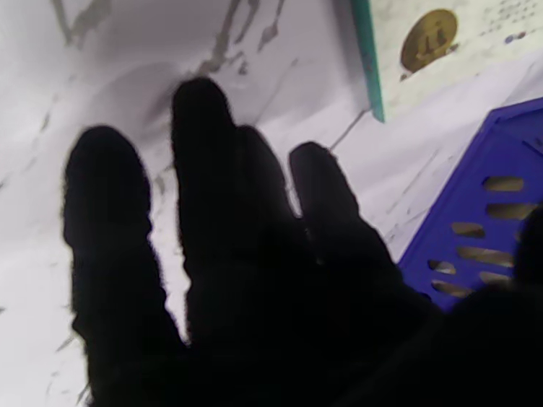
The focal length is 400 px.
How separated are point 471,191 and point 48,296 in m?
0.240

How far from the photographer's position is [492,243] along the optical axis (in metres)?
0.254

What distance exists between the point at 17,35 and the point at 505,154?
244 mm

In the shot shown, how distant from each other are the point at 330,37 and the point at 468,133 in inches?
5.53

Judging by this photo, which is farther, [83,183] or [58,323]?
[58,323]

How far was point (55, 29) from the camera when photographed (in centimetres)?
9.8

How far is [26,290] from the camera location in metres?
0.146

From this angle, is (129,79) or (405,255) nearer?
(129,79)

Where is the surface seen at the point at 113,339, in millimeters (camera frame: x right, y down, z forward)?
(-32, 28, 84)

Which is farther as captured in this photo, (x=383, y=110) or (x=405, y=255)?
(x=405, y=255)

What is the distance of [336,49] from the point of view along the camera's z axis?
0.143 meters

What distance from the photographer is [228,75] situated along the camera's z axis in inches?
5.06

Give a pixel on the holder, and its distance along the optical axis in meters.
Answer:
[492, 195], 0.243 meters

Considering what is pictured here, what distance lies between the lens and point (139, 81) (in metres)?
0.116

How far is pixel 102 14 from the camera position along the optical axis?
0.328ft

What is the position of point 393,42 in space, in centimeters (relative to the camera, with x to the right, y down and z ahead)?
(4.8, -6.3, 14.8)

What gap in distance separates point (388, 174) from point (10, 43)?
17.9 cm

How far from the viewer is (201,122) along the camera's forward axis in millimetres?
103
